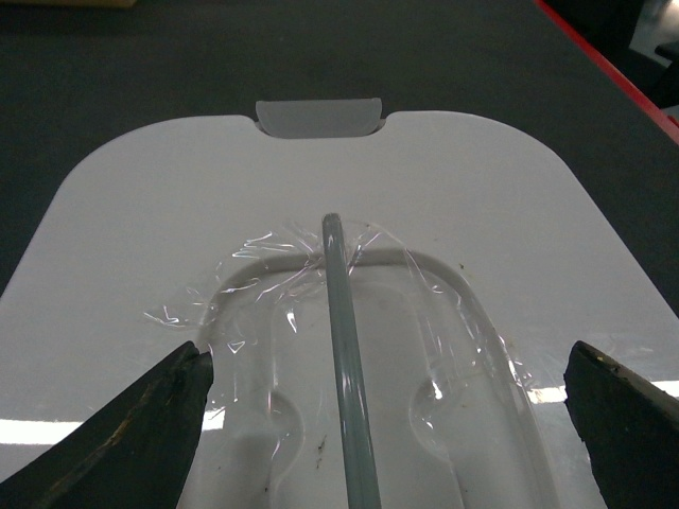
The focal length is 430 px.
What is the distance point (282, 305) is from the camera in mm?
147

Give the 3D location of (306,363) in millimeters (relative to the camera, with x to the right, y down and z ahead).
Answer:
(-13, 31, 134)

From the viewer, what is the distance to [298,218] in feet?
0.567

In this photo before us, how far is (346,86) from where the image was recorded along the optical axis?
0.621 metres

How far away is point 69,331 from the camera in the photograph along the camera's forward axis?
13.6cm

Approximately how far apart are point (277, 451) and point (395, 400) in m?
0.037

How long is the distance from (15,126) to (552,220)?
60.6cm

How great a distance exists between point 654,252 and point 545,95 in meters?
0.321

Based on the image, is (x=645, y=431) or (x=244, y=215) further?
(x=244, y=215)

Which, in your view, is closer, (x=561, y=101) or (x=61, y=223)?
(x=61, y=223)

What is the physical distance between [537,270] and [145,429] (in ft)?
0.468

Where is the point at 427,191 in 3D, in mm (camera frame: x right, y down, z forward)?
(35, -32, 190)

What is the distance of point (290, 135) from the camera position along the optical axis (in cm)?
20.9

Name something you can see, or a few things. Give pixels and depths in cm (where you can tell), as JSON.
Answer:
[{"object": "thin grey handle bar", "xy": [345, 339]}, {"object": "lid", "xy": [160, 203], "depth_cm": 17.7}]

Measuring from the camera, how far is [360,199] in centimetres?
18.3

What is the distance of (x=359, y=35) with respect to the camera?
2.444 feet

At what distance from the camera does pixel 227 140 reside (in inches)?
8.10

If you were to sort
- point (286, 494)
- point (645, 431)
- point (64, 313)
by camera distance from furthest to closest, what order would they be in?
point (64, 313)
point (286, 494)
point (645, 431)
